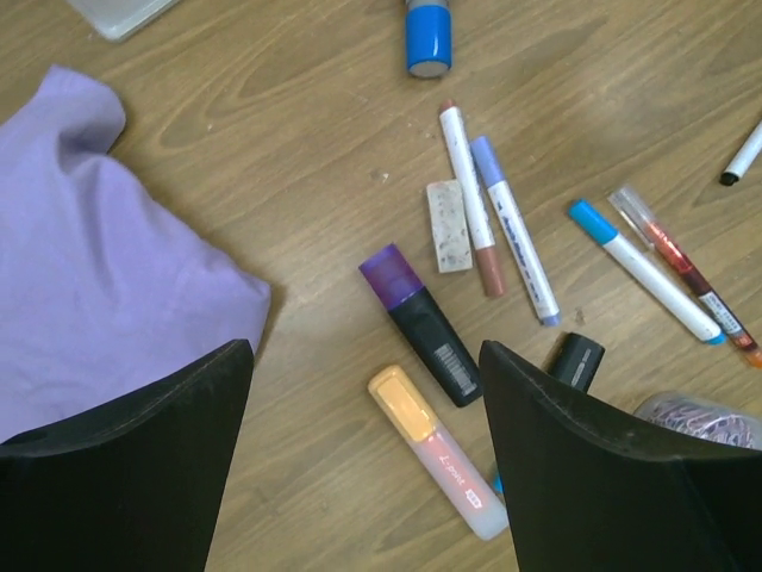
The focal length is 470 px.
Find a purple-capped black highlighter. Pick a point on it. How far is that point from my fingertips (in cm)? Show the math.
Where the fingertips would meet: at (364, 350), depth ≈ 14.9 cm
Purple-capped black highlighter: at (400, 291), depth ≈ 27.3 cm
Forward = object depth - fingertip depth = 27.3 - 14.9 = 12.4 cm
Right of the fingertips ≈ 1.6 cm
Down from the fingertips ≈ -1.9 cm
Straight-line distance = sqrt(forward^2 + right^2 + down^2) = sqrt(12.4^2 + 1.6^2 + (-1.9)^2) = 12.6 cm
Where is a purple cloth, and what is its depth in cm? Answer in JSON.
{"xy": [117, 297], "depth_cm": 24.6}
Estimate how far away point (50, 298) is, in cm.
25.3
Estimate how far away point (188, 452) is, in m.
0.103
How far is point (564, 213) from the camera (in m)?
0.291
